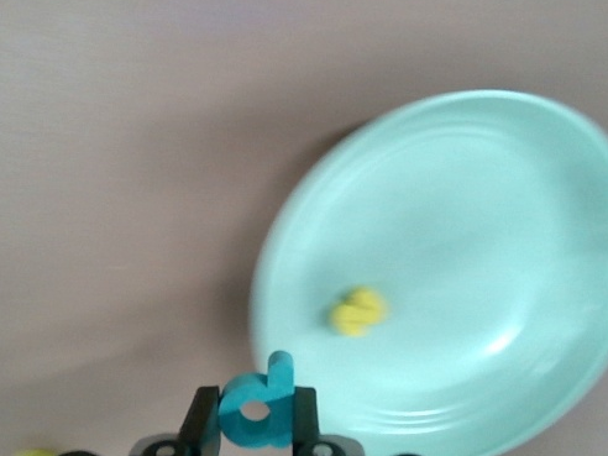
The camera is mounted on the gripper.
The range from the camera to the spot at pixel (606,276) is 10.2 in.
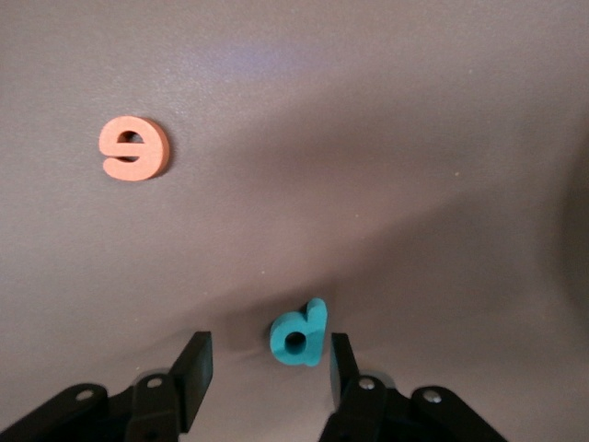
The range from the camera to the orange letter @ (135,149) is 5.7 in.
